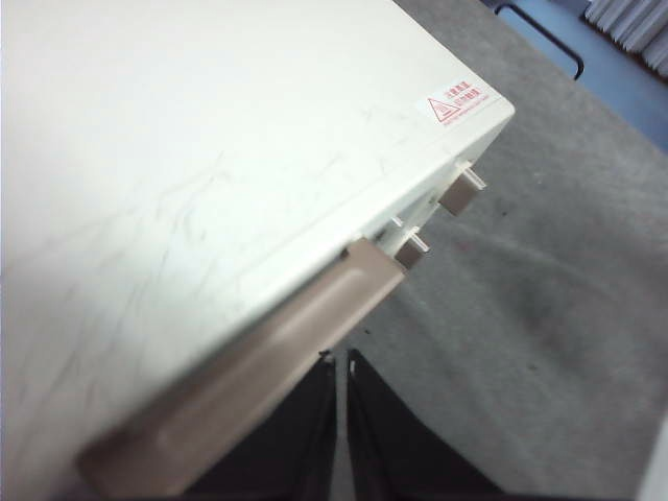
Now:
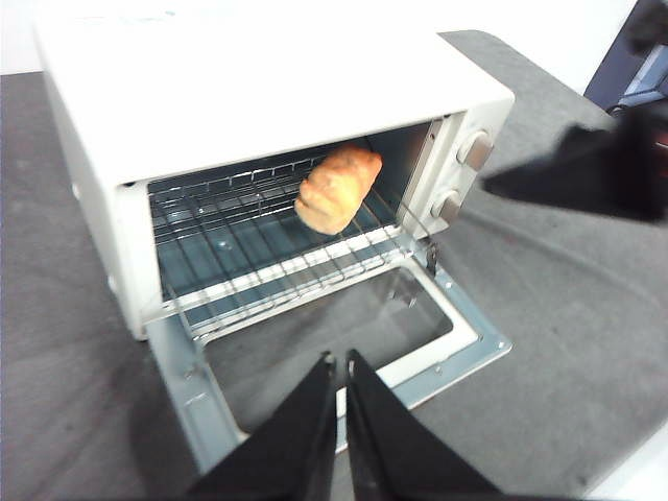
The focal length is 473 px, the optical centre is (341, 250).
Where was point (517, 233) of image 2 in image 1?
[468, 233]
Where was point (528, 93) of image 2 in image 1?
[445, 18]
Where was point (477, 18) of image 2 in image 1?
out of view
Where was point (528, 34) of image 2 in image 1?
out of view
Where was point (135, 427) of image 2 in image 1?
out of view
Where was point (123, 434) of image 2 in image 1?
out of view
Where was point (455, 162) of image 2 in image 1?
[426, 205]
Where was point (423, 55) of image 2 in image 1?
[373, 44]
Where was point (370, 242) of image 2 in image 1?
[307, 314]
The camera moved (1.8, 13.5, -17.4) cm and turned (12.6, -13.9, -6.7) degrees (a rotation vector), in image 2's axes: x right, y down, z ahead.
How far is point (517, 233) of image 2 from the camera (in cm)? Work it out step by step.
In image 1: (468, 233)
Lens distortion: small
With the camera's turn undone = (468, 233) rotated by (-12.6, 13.9, 6.7) degrees = (602, 366)
Parallax in y = 366 - 233 = 133 px
Pixels from centre = 366 - 250 = 116 px
Depth = (focal length × move down - pixels from centre × move ahead) / parallax = (473 × 13.5 - 116 × (-17.4)) / 133 = (6385.5 - (-2018.4)) / 133 = 8403.9 / 133 = 63.2 cm
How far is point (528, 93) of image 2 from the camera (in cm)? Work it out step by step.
In image 1: (445, 18)
Lens distortion: small
With the camera's turn undone = (445, 18) rotated by (-12.6, 13.9, 6.7) degrees = (583, 142)
Parallax in x = 583 - 528 = 55 px
Pixels from centre = 583 - 341 = 242 px
Depth = (focal length × move right - pixels from centre × move ahead) / parallax = (473 × 1.8 - 242 × (-17.4)) / 55 = (851.4 - (-4210.8)) / 55 = 5062.2 / 55 = 92.0 cm
